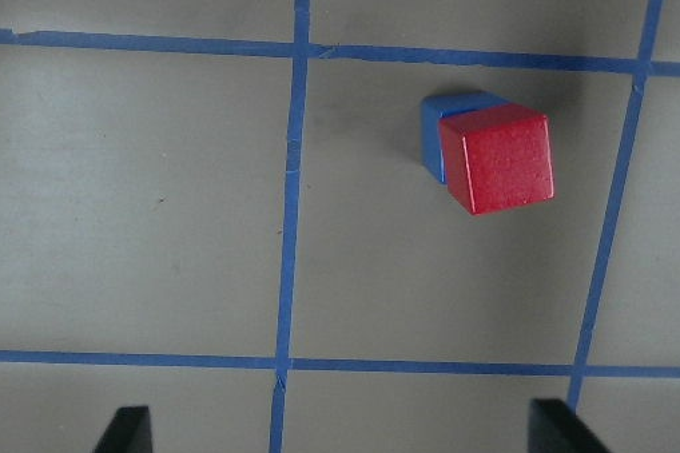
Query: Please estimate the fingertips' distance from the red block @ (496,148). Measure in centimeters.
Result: 22.8 cm
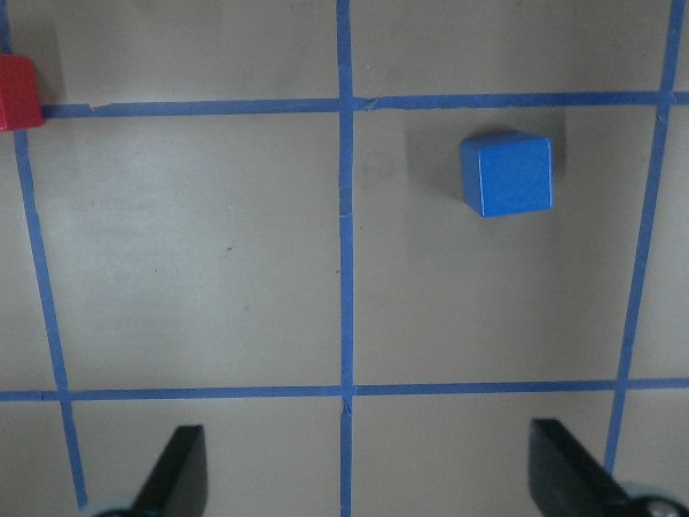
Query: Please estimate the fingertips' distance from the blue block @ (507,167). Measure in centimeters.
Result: 25.5 cm
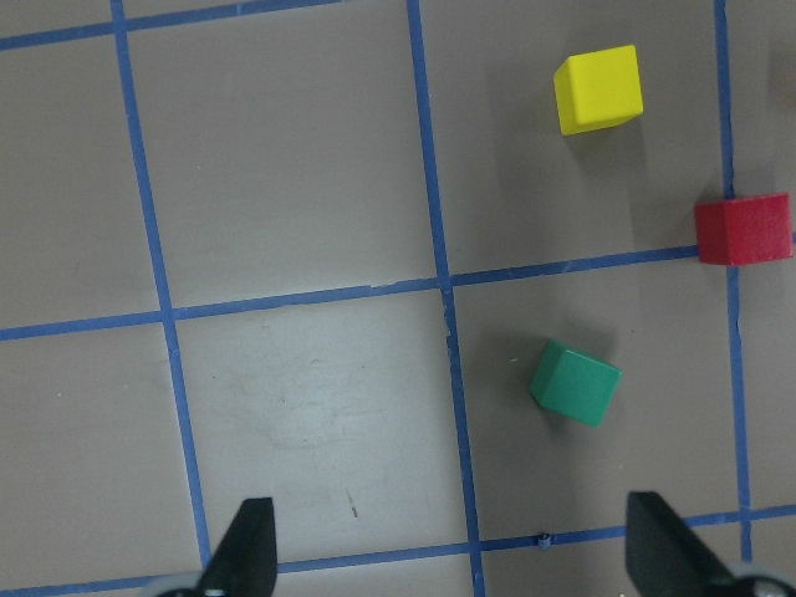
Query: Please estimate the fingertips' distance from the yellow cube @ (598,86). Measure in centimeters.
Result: 36.6 cm
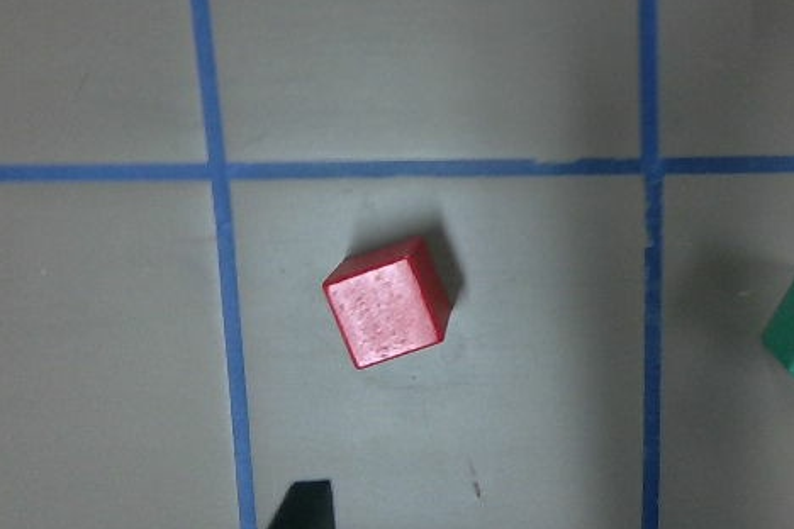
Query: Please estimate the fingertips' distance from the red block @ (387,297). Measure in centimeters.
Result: 24.9 cm
